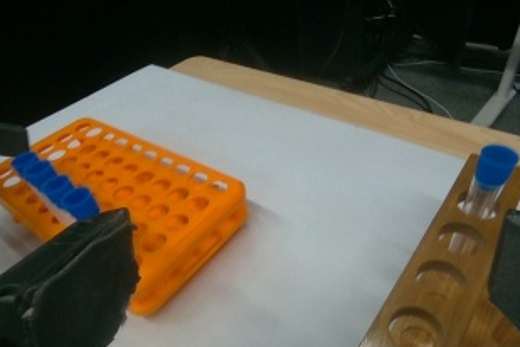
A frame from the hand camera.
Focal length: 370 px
> Given the orange rack @ (180, 197) and the blue cap @ (498, 160), return the one closer to the camera.
The blue cap is closer.
> What is the maximum extent of the blue cap @ (498, 160)?
That's around 21mm.
